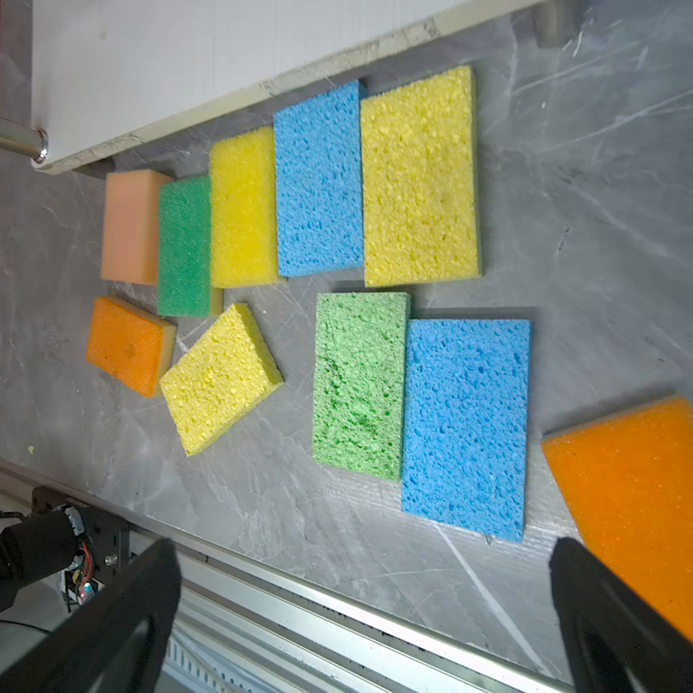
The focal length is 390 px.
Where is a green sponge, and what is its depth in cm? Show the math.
Location: (362, 321)
Edge pixels: (355, 470), (364, 293)
Size in pixels = √((364 − 355)² + (470 − 293)²) = 177 px
True size ≈ 11.5 cm
Distance from the camera = focal length × true size ÷ size in pixels = 390 × 11.5 ÷ 177 = 25.3 cm
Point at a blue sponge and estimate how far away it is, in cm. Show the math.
Location: (466, 357)
Edge pixels: (461, 526), (469, 320)
Size in pixels = √((469 − 461)² + (526 − 320)²) = 206 px
True size ≈ 12.0 cm
Distance from the camera = focal length × true size ÷ size in pixels = 390 × 12.0 ÷ 206 = 22.7 cm
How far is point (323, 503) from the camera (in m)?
0.304
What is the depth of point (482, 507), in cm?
23.5
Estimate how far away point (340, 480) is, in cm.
29.6
